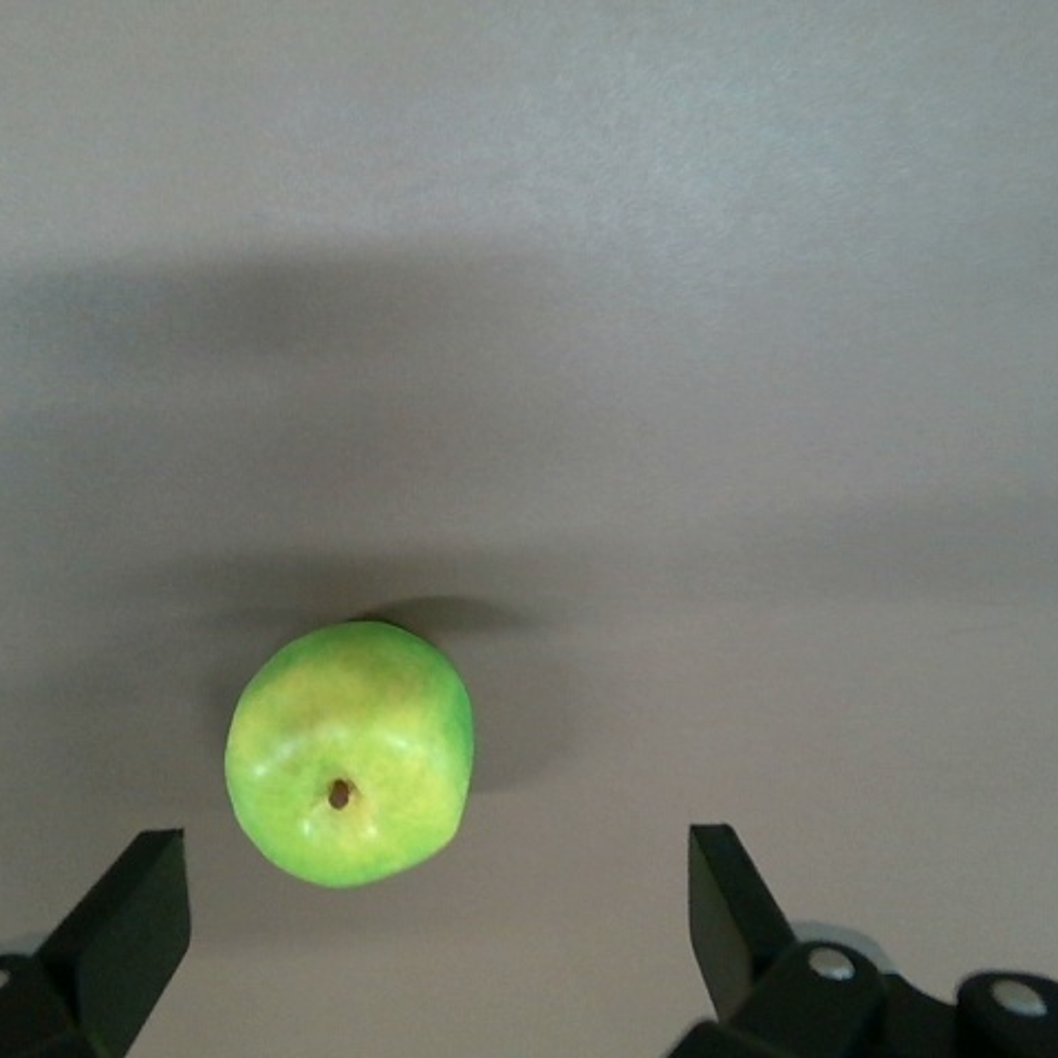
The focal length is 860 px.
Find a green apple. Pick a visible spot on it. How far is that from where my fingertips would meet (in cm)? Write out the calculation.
Where the fingertips would meet: pixel (438, 843), depth ≈ 16.4 cm
Green apple: pixel (349, 750), depth ≈ 24.8 cm
Ahead = object depth - fingertip depth = 24.8 - 16.4 = 8.4 cm
Right of the fingertips ≈ -3.1 cm
Down from the fingertips ≈ 0.4 cm
Straight-line distance = √(ahead² + right² + down²) = √(8.4² + (-3.1)² + 0.4²) = 9.0 cm
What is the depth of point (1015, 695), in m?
0.32
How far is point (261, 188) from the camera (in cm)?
25.9
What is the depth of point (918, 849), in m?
0.34
